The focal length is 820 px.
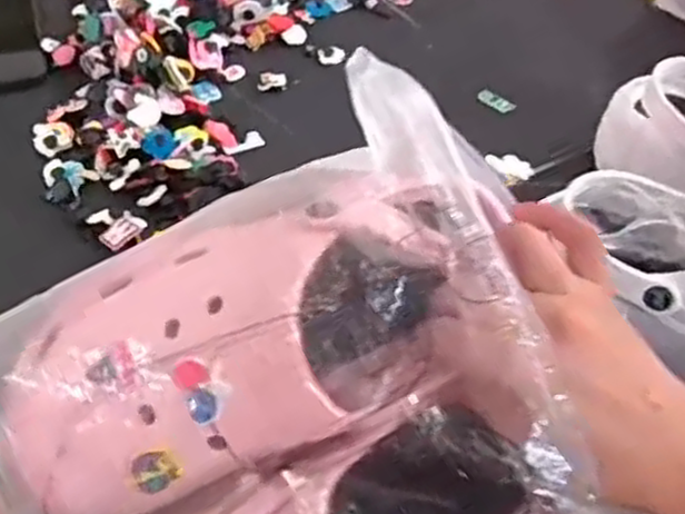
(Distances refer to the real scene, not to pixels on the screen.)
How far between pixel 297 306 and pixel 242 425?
0.188ft

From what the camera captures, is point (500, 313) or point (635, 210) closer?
point (500, 313)

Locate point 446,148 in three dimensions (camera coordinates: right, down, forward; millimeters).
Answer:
(45, -49, 370)

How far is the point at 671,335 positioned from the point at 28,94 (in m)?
0.520

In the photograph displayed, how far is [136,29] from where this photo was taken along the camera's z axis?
0.693 metres

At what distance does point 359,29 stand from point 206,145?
0.738 feet

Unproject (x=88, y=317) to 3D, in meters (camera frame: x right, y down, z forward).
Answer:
(-0.118, 0.028, 0.370)

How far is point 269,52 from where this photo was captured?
0.746 meters

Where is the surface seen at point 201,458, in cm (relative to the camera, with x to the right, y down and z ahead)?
(-6.2, 8.7, 35.5)

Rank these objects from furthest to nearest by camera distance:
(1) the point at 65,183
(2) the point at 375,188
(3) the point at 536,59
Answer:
(3) the point at 536,59
(1) the point at 65,183
(2) the point at 375,188

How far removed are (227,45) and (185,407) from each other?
1.537ft

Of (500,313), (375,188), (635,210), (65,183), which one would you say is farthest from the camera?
(65,183)

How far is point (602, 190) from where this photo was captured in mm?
542

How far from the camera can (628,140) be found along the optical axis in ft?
2.091

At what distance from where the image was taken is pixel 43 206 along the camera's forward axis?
59.1 cm

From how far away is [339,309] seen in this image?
13.40 inches

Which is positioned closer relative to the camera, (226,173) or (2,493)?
(2,493)

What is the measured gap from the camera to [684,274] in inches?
19.70

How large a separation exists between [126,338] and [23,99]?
1.272ft

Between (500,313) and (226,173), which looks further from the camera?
(226,173)

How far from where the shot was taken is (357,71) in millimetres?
406

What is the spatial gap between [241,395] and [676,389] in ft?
0.604

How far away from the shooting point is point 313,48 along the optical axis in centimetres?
75.7
